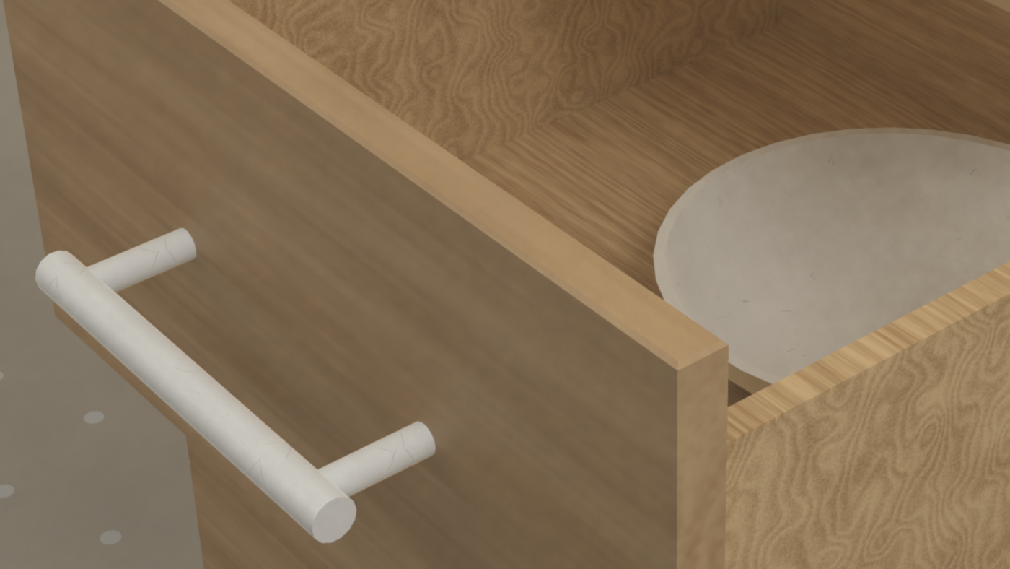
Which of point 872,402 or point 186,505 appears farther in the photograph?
point 186,505

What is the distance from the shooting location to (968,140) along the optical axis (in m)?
0.711

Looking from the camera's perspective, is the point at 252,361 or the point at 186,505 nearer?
the point at 252,361

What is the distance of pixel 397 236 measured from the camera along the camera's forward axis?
0.528 meters

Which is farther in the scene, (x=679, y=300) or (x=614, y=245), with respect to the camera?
(x=614, y=245)

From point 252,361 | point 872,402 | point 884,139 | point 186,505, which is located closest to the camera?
point 872,402

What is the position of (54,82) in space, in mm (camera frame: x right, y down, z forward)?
(-112, -50, 648)

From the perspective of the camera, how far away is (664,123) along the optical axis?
780mm

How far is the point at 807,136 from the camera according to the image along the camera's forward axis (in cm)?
71.6

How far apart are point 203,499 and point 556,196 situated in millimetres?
139

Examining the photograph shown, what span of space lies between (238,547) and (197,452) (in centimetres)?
3.1

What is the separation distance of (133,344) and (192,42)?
0.224 feet

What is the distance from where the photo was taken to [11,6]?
65.2 centimetres

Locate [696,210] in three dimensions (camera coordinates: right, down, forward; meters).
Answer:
(0.051, -0.020, 0.694)

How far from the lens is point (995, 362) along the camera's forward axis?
52.6 cm

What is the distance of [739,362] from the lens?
0.632m

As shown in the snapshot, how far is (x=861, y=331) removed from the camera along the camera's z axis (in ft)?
2.242

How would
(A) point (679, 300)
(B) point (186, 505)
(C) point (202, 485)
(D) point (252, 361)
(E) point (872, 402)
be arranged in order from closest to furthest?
(E) point (872, 402), (D) point (252, 361), (A) point (679, 300), (C) point (202, 485), (B) point (186, 505)

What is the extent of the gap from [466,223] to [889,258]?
0.772 ft

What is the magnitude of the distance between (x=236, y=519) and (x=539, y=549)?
0.788ft

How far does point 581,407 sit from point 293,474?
0.244 ft

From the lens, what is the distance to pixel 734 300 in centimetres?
68.9

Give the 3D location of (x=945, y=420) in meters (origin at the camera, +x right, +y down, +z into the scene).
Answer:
(0.089, 0.027, 0.524)
